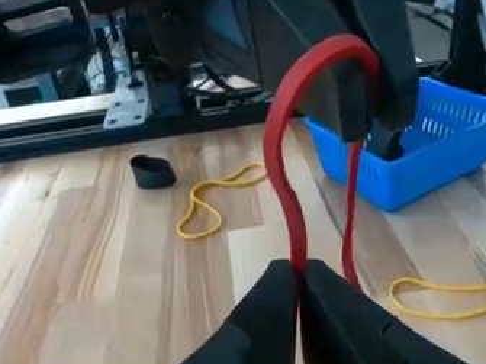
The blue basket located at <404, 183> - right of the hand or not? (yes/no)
Yes.

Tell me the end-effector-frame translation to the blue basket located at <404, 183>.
Right by 107 mm; down by 60 mm; forward by 262 mm.

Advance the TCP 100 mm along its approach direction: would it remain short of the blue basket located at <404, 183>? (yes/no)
Yes.

